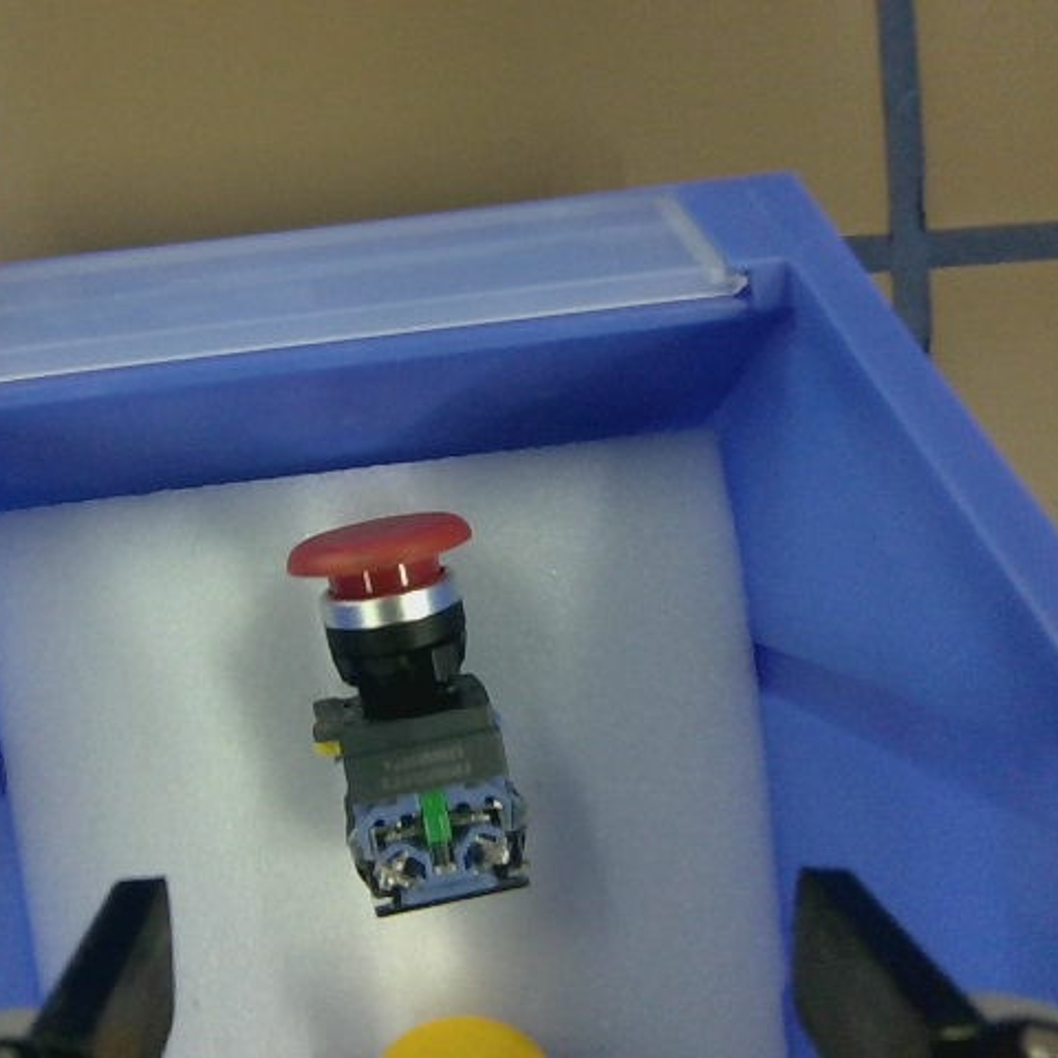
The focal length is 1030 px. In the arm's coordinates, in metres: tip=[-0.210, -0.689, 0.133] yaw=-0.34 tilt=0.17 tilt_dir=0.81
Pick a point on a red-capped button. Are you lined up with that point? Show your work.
Red-capped button: at (384, 556)
Going straight down, the gripper lands at: (445, 828)
Error right in the image ≈ -0.011 m
Error up in the image ≈ 0.055 m
Image right, in the arm's axes = (cos(yaw), sin(yaw)) = (cos(-0.34), sin(-0.34)) = (0.943, -0.333)
Image up, in the arm's axes = (-sin(yaw), cos(yaw)) = (0.333, 0.943)
Move = error right * image right + error up * image up = -0.011 * (0.943, -0.333) + 0.055 * (0.333, 0.943) = (0.008, 0.056) m
Goal = tip + move = (-0.210, -0.689) + (0.008, 0.056) = (-0.202, -0.633) m
Length of the move = sqrt(0.008^2 + 0.056^2) = 0.057 m
Lined up (within 0.02 m)? 0.057 >= 0.02, so no
